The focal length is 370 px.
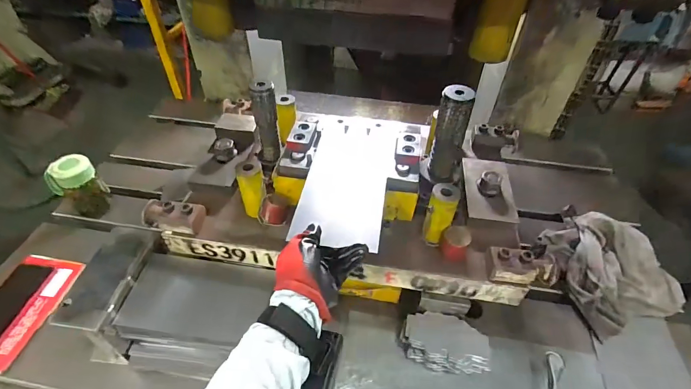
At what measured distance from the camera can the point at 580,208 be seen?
996 millimetres

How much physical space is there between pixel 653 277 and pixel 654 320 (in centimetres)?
8.4

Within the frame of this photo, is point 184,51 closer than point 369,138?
No

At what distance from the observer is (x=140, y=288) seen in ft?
1.795

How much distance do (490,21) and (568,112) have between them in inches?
71.04

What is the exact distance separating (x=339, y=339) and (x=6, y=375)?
0.551 m

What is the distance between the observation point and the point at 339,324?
613 millimetres

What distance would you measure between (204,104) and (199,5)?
41.60 inches

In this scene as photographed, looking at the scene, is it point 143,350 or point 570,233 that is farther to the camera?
point 570,233

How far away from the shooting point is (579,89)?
1.737 metres

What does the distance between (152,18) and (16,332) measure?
2.994ft

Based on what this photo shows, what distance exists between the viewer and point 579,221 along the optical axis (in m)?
0.730

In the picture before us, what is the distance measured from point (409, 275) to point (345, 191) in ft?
0.527

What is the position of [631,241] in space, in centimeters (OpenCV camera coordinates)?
(54.2, 8.8, 69.4)

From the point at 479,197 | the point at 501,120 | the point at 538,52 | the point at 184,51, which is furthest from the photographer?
the point at 184,51

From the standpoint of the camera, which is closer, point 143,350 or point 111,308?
point 111,308

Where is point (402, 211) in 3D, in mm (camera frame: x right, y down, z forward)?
(93, 28, 598)

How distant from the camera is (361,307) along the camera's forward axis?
644mm

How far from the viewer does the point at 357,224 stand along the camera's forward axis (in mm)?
505

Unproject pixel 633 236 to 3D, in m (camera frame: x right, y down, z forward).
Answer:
(0.545, 0.080, 0.693)

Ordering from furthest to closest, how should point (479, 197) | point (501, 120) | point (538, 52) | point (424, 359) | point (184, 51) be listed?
point (184, 51)
point (501, 120)
point (538, 52)
point (479, 197)
point (424, 359)

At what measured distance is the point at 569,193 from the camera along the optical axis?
1011 mm

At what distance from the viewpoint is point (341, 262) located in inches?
17.87
